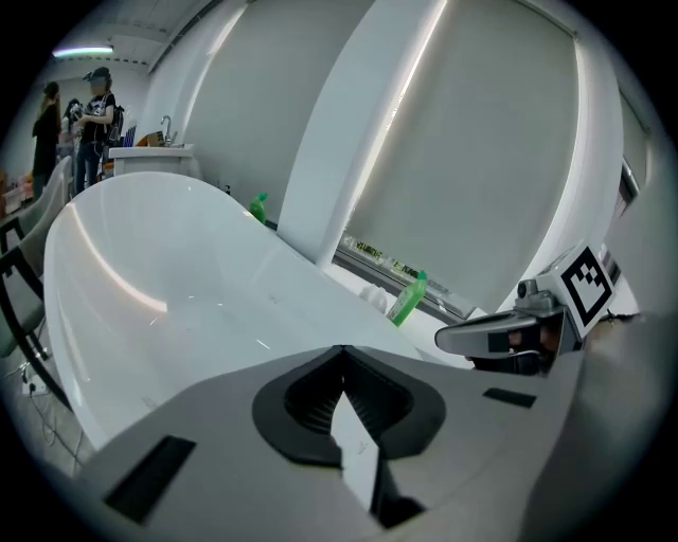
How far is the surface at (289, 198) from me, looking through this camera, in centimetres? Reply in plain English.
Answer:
The depth of the surface at (289, 198) is 50.7 centimetres.
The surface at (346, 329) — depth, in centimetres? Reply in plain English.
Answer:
From the lens, the surface at (346, 329) is about 47.1 centimetres away.
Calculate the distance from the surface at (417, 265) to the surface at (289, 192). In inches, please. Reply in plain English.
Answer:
A string stretched from the surface at (417, 265) to the surface at (289, 192) would measure 21.2 inches.
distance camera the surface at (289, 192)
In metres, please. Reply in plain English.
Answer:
The depth of the surface at (289, 192) is 0.499 metres.
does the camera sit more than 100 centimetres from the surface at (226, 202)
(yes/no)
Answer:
No
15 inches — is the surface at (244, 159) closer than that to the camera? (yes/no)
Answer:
No
